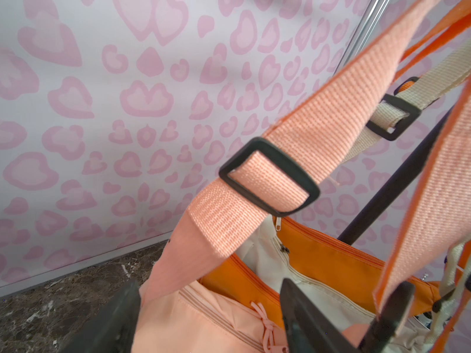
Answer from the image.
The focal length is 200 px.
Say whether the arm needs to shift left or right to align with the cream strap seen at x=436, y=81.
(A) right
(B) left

A

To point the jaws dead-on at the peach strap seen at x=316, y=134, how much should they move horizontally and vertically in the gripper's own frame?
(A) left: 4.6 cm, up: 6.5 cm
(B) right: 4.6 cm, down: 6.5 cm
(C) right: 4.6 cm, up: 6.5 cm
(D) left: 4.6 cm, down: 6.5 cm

C

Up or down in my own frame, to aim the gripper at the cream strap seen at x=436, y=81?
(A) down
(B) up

B

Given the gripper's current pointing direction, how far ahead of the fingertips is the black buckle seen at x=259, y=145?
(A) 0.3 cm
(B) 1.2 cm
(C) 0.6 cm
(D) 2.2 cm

D

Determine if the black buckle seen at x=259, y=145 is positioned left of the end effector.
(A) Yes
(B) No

B

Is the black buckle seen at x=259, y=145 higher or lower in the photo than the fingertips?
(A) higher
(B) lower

A

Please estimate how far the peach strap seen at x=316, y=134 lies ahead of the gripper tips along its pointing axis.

2.1 cm

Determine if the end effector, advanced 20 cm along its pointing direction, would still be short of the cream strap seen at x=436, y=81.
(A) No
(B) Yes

A

